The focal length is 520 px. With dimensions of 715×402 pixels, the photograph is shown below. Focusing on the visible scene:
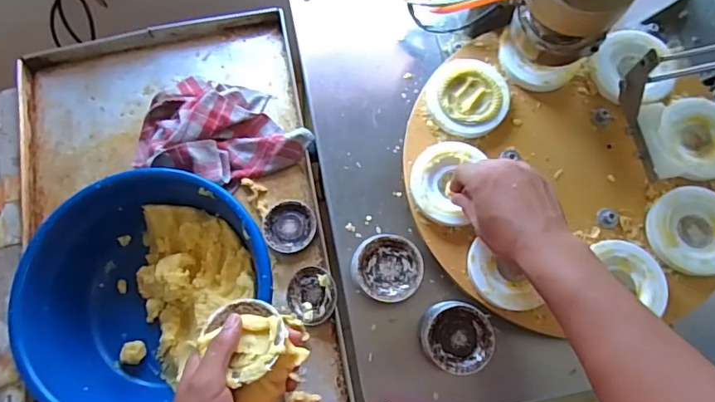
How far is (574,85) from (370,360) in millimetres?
421

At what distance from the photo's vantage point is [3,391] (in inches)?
26.18

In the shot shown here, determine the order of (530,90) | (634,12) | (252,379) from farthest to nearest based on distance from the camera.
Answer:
1. (634,12)
2. (530,90)
3. (252,379)

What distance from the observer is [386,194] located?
2.218 ft

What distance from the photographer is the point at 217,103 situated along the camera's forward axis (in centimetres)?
72.8

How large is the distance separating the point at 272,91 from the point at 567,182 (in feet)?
1.43

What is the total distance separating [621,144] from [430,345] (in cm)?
33.4

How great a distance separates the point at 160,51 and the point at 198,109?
0.16m

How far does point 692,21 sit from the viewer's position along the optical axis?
26.85 inches

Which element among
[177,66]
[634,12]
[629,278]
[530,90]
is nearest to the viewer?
[629,278]

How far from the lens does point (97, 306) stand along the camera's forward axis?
2.226 feet

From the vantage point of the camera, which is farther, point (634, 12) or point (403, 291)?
point (634, 12)

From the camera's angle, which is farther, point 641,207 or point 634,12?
point 634,12

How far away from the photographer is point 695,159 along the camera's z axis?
0.61 m

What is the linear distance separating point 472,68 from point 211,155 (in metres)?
0.37

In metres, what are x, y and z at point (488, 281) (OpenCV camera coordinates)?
(0.144, 0.089, 0.577)

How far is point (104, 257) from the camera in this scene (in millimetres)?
694

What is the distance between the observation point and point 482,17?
0.65 metres

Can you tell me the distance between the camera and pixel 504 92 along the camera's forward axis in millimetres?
632

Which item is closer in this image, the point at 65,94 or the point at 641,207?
the point at 641,207

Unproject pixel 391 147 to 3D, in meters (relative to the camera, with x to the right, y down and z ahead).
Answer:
(0.045, -0.072, 0.694)

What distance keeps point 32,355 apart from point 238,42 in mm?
508

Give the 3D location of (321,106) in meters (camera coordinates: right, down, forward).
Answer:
(-0.050, -0.130, 0.707)
